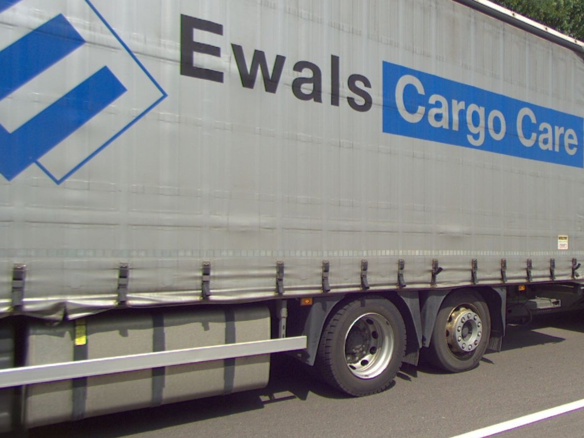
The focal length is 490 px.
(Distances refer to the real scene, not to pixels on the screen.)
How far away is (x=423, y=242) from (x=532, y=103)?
2.45 metres

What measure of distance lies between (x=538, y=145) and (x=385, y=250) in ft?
8.73

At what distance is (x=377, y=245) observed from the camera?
15.1 ft

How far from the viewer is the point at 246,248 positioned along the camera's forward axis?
4007 mm

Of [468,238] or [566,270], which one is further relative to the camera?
[566,270]

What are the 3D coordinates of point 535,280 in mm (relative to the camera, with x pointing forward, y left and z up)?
(6015, -3139, -757)

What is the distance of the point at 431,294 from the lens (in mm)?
5190

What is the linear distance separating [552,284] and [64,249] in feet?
21.9

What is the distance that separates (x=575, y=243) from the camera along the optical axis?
616 centimetres

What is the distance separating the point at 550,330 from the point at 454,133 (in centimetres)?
400

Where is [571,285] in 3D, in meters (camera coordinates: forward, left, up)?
(6.88, -4.15, -0.95)

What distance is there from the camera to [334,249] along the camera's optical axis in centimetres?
449

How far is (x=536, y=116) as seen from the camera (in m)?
5.84

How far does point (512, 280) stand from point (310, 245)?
10.5 feet

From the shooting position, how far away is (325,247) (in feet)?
14.6

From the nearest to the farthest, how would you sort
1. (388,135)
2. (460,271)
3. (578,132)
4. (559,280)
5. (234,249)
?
(234,249) → (388,135) → (460,271) → (578,132) → (559,280)

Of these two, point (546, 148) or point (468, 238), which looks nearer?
point (468, 238)

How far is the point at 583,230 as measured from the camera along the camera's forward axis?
245 inches

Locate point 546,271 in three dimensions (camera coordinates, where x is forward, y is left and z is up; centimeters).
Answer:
(588, -321, -64)

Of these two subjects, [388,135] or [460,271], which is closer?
[388,135]

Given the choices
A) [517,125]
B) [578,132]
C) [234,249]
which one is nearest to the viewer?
[234,249]

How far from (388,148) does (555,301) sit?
511 centimetres

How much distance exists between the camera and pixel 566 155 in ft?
20.0
